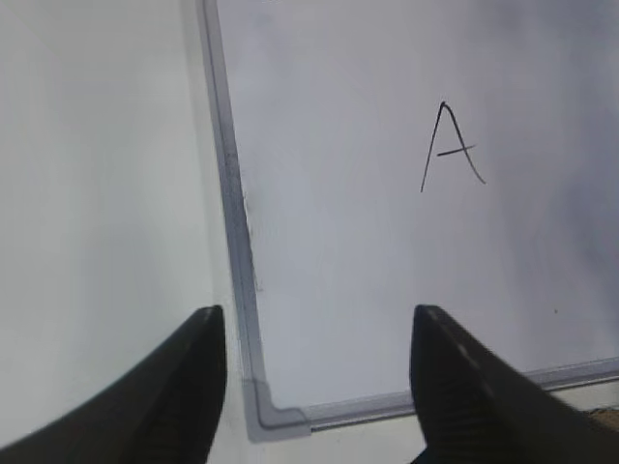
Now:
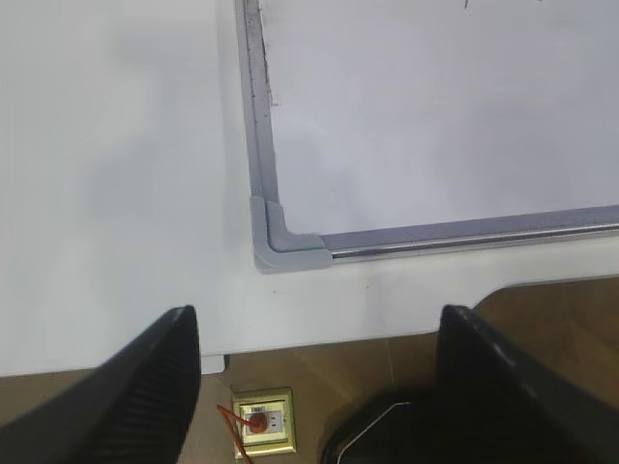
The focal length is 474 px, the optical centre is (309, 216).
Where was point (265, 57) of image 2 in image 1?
[250, 245]
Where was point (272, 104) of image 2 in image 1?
[257, 291]
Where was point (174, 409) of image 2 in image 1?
on the gripper
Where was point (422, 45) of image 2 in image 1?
[381, 230]
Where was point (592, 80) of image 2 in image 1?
[518, 259]
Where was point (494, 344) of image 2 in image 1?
on the gripper
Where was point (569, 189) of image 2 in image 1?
hidden
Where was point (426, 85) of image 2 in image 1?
[385, 268]
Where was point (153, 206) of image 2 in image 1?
hidden
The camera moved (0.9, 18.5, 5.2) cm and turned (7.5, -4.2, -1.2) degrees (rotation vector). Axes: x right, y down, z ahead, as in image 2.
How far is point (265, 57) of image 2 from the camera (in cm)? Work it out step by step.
In image 1: (250, 245)
Lens distortion: small
Corrected for the turn = (250, 245) rotated by (-7.5, 4.2, 1.2) degrees = (283, 307)
Disparity in y = 307 - 57 = 250 px
Pixels from centre = 307 - 216 = 91 px
Depth = (focal length · move down - pixels from centre · move ahead) / disparity = (474 · 18.5 - 91 · 5.2) / 250 = (8769 - 473.2) / 250 = 8295.8 / 250 = 33.2 cm
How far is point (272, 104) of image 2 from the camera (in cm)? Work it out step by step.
In image 1: (257, 291)
Lens distortion: small
Corrected for the turn = (257, 291) rotated by (-7.5, 4.2, 1.2) degrees = (289, 355)
Disparity in y = 355 - 104 = 251 px
Pixels from centre = 355 - 216 = 139 px
Depth = (focal length · move down - pixels from centre · move ahead) / disparity = (474 · 18.5 - 139 · 5.2) / 251 = (8769 - 722.8) / 251 = 8046.2 / 251 = 32.1 cm
